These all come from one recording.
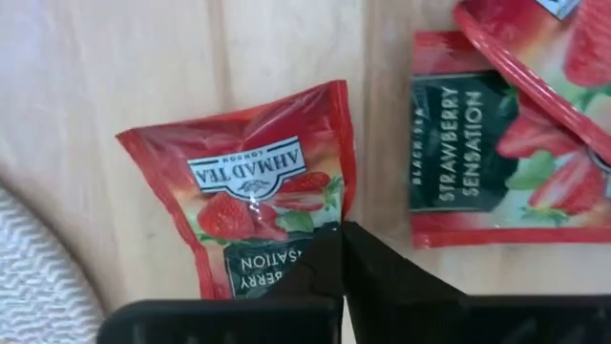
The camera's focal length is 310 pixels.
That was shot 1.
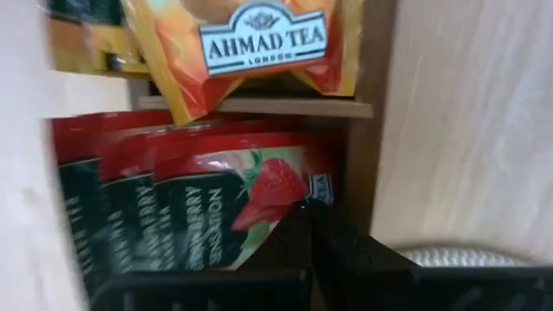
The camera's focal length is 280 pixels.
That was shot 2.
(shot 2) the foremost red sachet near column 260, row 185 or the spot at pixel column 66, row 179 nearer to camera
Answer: spot at pixel column 66, row 179
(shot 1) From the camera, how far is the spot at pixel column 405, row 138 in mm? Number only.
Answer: 85
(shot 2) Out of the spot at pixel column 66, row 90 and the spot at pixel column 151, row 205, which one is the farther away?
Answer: spot at pixel column 66, row 90
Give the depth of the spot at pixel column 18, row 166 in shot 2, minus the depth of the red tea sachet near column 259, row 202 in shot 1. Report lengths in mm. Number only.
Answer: 81
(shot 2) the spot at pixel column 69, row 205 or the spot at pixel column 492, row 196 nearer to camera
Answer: spot at pixel column 69, row 205
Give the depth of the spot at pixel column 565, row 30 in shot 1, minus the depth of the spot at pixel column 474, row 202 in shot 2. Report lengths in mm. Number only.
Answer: -63
